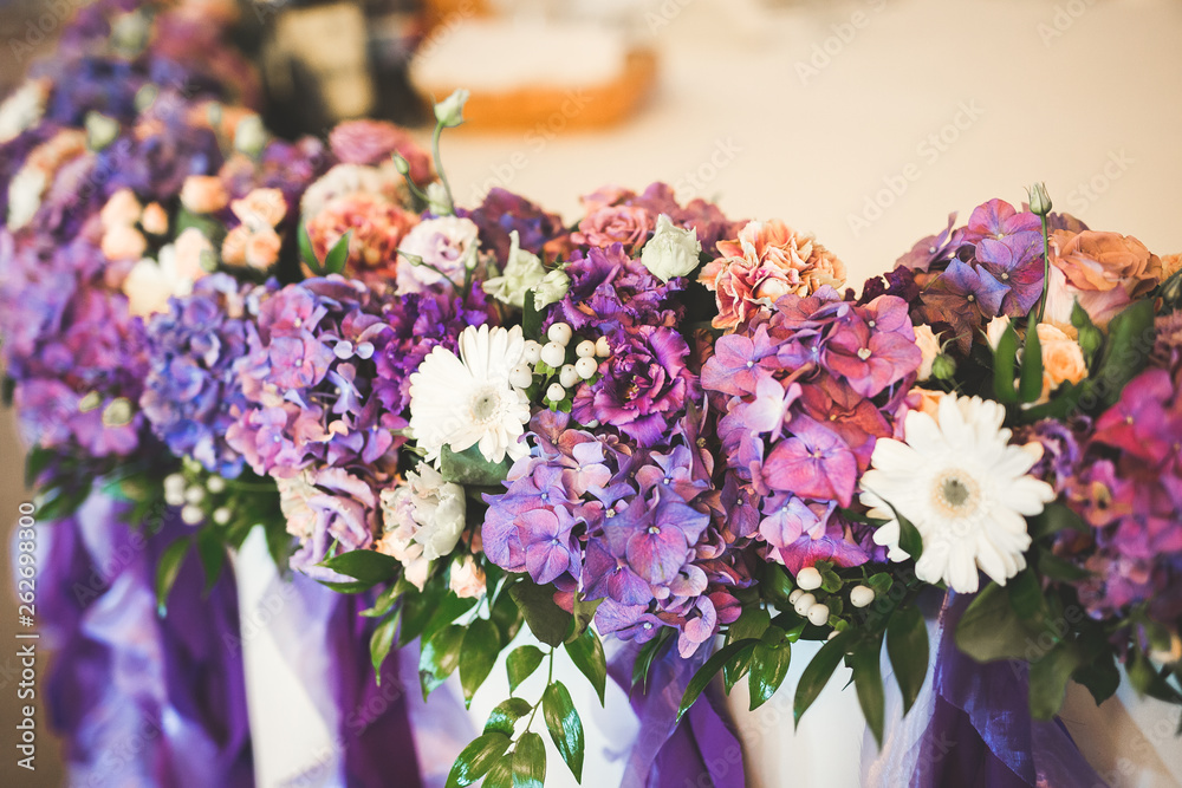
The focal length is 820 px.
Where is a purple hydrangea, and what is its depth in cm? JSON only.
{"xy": [809, 418], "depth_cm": 41.2}
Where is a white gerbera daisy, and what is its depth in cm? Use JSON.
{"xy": [956, 492], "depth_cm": 40.0}
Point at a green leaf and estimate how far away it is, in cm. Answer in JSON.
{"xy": [870, 682], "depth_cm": 40.8}
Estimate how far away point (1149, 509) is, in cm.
36.7
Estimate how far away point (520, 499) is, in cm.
45.1
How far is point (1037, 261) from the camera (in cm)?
45.3
